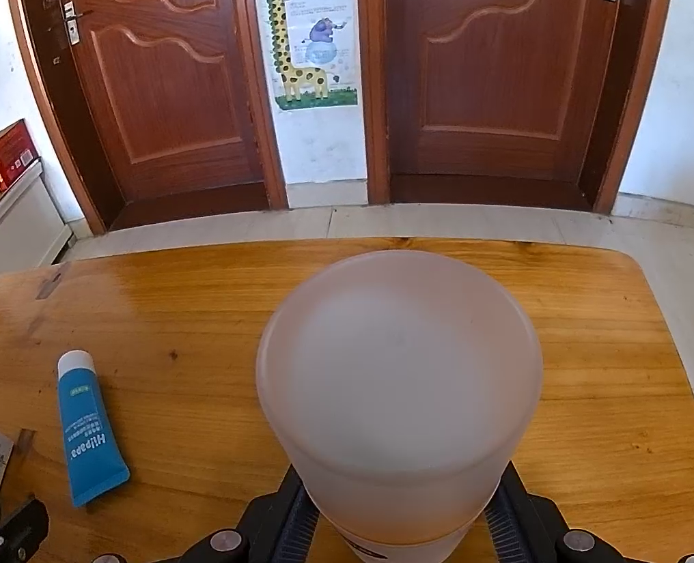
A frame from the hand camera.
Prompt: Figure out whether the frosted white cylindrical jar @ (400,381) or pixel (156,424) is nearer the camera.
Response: The frosted white cylindrical jar @ (400,381).

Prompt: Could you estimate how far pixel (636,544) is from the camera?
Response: ~4.4 inches.

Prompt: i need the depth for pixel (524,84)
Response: ~50.0 inches.

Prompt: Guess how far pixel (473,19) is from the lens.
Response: ~44.7 inches.

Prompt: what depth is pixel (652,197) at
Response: ~50.5 inches.

